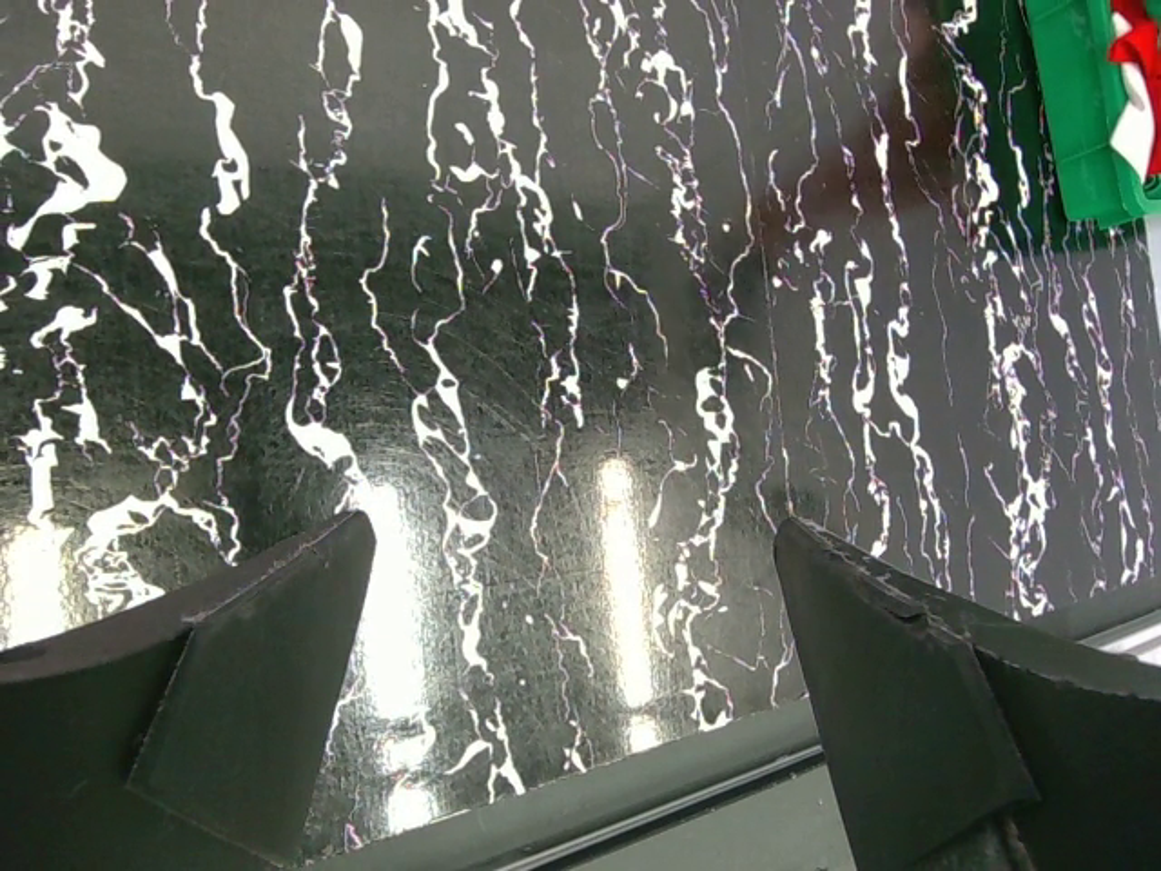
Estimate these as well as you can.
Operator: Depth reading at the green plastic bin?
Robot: 0.576 m
